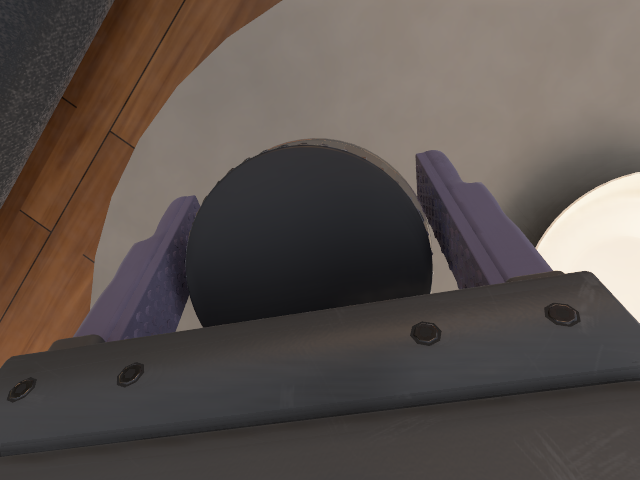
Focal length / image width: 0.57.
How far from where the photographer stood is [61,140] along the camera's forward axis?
1.117 metres

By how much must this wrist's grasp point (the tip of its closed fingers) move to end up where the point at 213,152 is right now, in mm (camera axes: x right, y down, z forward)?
(-106, -73, 237)

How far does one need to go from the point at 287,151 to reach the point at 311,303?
0.046 meters

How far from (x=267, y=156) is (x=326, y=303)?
0.156 ft

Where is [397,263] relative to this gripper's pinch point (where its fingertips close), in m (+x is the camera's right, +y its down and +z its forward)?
(0.028, 0.025, -0.041)

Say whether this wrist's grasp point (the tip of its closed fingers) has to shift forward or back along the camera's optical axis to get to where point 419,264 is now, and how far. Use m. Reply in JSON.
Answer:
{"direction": "back", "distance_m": 0.041}

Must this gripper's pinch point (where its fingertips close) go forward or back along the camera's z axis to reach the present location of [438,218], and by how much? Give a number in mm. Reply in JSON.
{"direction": "back", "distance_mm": 34}

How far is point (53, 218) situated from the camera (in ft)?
3.767

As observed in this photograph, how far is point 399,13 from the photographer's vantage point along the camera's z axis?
358mm

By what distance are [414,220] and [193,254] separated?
2.67 inches

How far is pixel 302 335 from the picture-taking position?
64 mm

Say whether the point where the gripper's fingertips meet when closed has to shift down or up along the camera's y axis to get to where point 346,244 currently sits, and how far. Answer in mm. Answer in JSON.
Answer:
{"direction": "down", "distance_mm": 19}

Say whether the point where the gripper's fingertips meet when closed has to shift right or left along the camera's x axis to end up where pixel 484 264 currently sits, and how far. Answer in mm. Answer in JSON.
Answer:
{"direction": "right", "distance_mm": 44}

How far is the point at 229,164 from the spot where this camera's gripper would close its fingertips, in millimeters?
260

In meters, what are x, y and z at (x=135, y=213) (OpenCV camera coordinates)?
(-0.200, -0.029, 0.403)

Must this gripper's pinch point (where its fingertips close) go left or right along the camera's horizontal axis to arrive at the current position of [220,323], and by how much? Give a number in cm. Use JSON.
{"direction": "left", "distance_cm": 2.6}

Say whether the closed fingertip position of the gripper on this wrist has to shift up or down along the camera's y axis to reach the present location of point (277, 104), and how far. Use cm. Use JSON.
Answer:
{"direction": "up", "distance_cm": 12.0}

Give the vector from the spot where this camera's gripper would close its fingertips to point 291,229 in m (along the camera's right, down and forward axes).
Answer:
(-0.003, 0.015, -0.040)

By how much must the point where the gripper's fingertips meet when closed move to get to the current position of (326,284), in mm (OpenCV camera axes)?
(7, 32, -39)

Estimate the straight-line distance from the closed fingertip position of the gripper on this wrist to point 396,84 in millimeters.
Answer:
265
